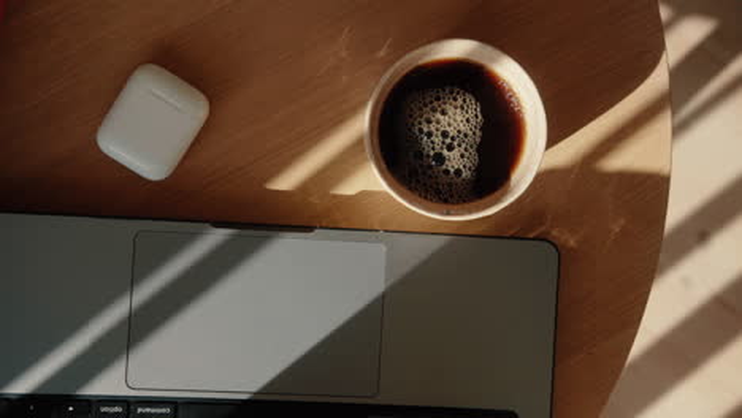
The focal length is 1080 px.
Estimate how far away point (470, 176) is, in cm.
55.0
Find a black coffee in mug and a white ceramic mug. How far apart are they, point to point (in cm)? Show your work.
Black coffee in mug: at (451, 130), depth ≈ 54.6 cm
White ceramic mug: at (527, 113), depth ≈ 52.0 cm
Offset across the image ≈ 3.5 cm
Depth offset = 54.6 − 52.0 = 2.6 cm
Distance = √(offset across the image² + depth offset²) = √(3.5² + 2.6²) = 4.4 cm
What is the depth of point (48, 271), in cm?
54.1
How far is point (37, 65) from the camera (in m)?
0.55
